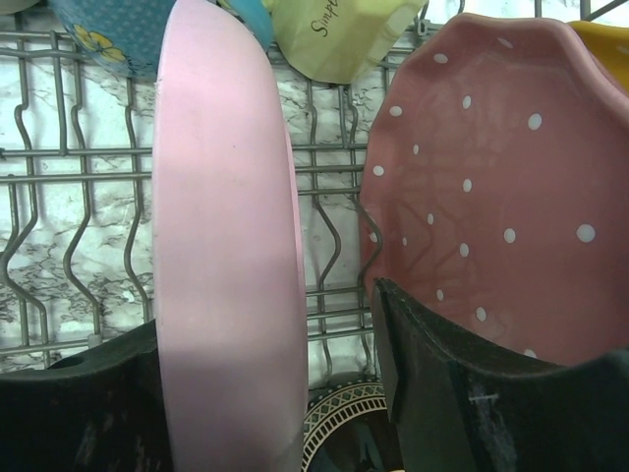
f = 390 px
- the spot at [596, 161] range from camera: 11.5 cm
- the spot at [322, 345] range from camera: 27.5 cm
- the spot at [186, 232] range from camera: 7.1 cm
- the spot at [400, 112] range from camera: 22.6 cm
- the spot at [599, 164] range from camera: 11.4 cm
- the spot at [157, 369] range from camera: 8.1 cm
